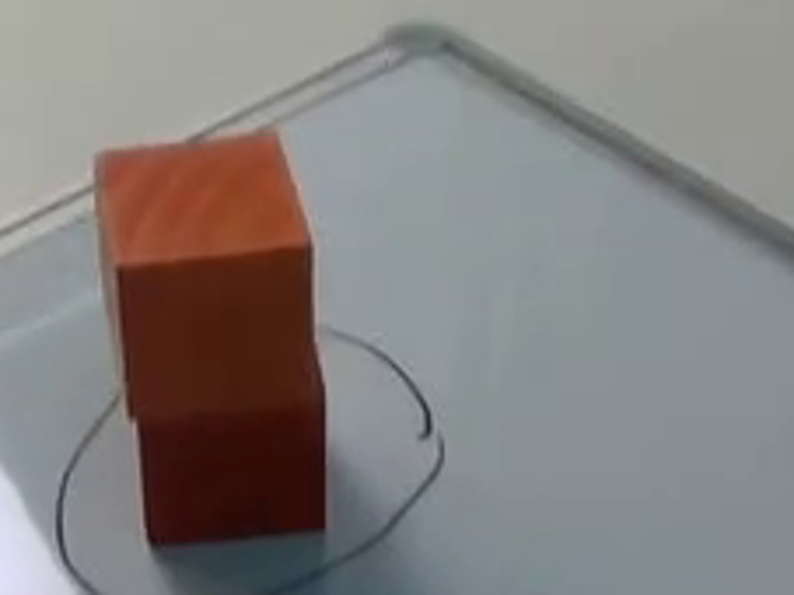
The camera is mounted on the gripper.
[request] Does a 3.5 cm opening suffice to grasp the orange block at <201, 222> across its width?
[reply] No
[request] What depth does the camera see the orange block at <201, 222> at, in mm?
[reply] 529
